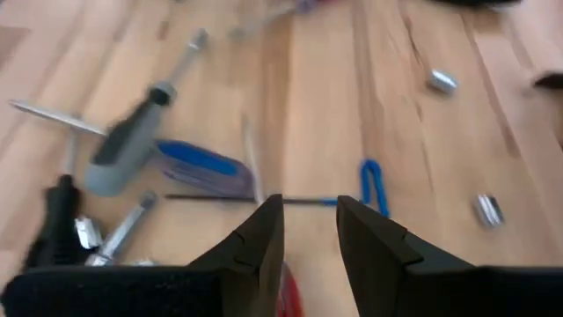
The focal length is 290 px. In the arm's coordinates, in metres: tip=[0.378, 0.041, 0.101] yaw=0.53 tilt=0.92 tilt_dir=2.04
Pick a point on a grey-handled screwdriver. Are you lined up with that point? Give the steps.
Grey-handled screwdriver: pixel (132, 145)
Spot straight below the gripper: (288, 268)
Gap right in the image ≈ -0.103 m
Gap up in the image ≈ 0.062 m
Image right, in the arm's axes = (cos(yaw), sin(yaw)) = (cos(0.53), sin(0.53)) = (0.863, 0.506)
Image up, in the arm's axes = (-sin(yaw), cos(yaw)) = (-0.506, 0.863)
Move = gap right · image right + gap up · image up = -0.103 · (0.863, 0.506) + 0.062 · (-0.506, 0.863) = (-0.120, 0.001) m
Goal = tip + move = (0.378, 0.041) + (-0.120, 0.001) = (0.258, 0.042) m
Distance to move = √((-0.120)² + 0.001²) = 0.120 m
Lined up (within 0.02 m)? 0.120 ≥ 0.02, so no
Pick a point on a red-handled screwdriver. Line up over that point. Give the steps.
Red-handled screwdriver: pixel (286, 295)
Spot straight below the gripper: (288, 268)
Gap right in the image ≈ -0.001 m
Gap up in the image ≈ -0.018 m
Image right, in the arm's axes = (cos(yaw), sin(yaw)) = (cos(0.53), sin(0.53)) = (0.863, 0.506)
Image up, in the arm's axes = (-sin(yaw), cos(yaw)) = (-0.506, 0.863)
Move = gap right · image right + gap up · image up = -0.001 · (0.863, 0.506) + (-0.018) · (-0.506, 0.863) = (0.008, -0.016) m
Goal = tip + move = (0.378, 0.041) + (0.008, -0.016) = (0.386, 0.025) m
Distance to move = √(0.008² + (-0.016)²) = 0.018 m
Lined up to begin with (within 0.02 m)? 0.018 < 0.02, so yes
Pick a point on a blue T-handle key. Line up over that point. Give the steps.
Blue T-handle key: pixel (377, 181)
Spot straight below the gripper: (288, 268)
Gap right in the image ≈ 0.074 m
Gap up in the image ≈ 0.068 m
Image right, in the arm's axes = (cos(yaw), sin(yaw)) = (cos(0.53), sin(0.53)) = (0.863, 0.506)
Image up, in the arm's axes = (-sin(yaw), cos(yaw)) = (-0.506, 0.863)
Move = gap right · image right + gap up · image up = 0.074 · (0.863, 0.506) + 0.068 · (-0.506, 0.863) = (0.029, 0.096) m
Goal = tip + move = (0.378, 0.041) + (0.029, 0.096) = (0.407, 0.137) m
Distance to move = √(0.029² + 0.096²) = 0.100 m
Lined up to begin with (within 0.02 m)? 0.100 ≥ 0.02, so no
